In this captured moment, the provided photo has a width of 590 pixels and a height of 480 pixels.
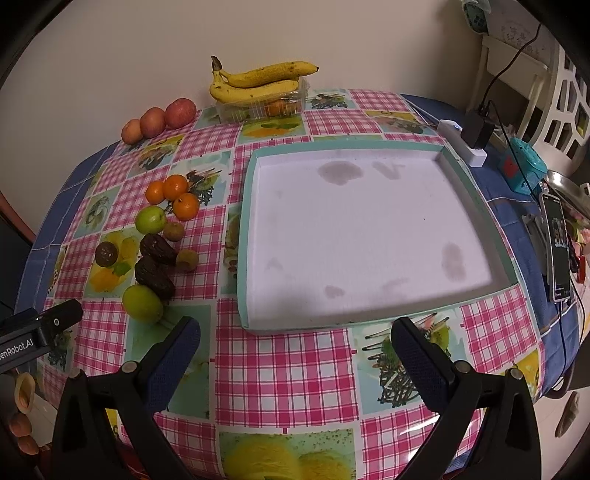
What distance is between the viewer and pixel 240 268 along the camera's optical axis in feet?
0.648

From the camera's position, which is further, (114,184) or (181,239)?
(114,184)

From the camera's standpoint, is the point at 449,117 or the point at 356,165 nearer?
the point at 356,165

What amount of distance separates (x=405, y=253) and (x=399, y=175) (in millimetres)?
123

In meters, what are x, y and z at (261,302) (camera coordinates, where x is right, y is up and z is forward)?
(-0.030, -0.045, 0.206)

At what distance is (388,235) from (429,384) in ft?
0.609

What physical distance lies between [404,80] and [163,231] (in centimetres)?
63.4

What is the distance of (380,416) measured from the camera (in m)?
0.141

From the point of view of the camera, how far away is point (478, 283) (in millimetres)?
188

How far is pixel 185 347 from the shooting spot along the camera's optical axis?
8.4 cm

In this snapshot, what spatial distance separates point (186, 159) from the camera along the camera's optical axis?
334 millimetres

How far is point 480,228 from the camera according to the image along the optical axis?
0.704ft

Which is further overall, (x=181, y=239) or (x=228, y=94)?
(x=228, y=94)

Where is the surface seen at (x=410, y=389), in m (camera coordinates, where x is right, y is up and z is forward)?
(0.100, -0.116, 0.150)

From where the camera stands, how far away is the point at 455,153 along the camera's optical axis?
0.954 ft

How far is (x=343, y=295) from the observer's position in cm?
20.2

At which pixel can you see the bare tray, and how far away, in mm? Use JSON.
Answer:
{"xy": [354, 229], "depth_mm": 235}

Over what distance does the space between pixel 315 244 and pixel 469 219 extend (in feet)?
0.689
